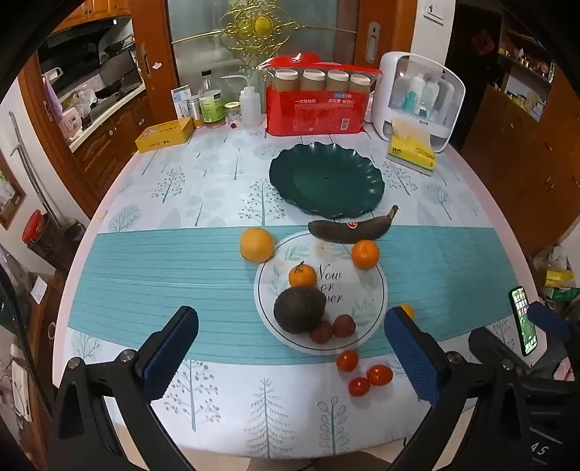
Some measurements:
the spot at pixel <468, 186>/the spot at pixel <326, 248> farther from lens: The spot at pixel <468, 186>
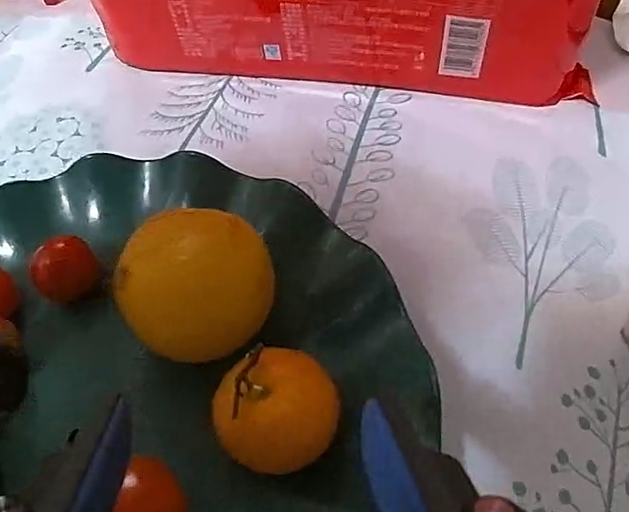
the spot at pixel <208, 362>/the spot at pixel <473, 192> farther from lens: The spot at pixel <473, 192>
